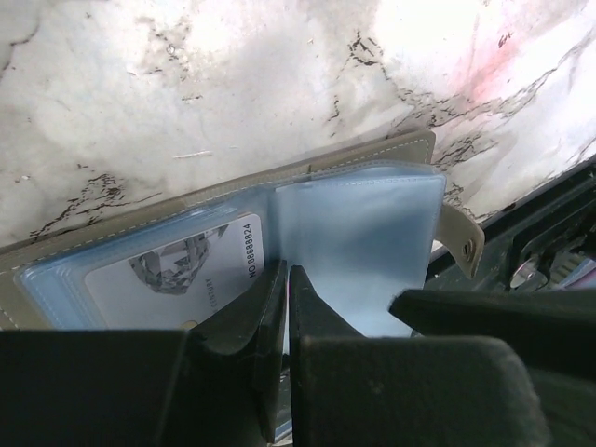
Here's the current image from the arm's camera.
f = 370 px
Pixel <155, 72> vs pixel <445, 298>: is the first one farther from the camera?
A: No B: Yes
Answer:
A
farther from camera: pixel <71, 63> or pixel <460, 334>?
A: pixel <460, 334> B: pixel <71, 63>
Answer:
A
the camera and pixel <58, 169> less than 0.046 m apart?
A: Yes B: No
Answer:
B
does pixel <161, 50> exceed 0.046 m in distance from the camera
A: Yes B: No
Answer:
A
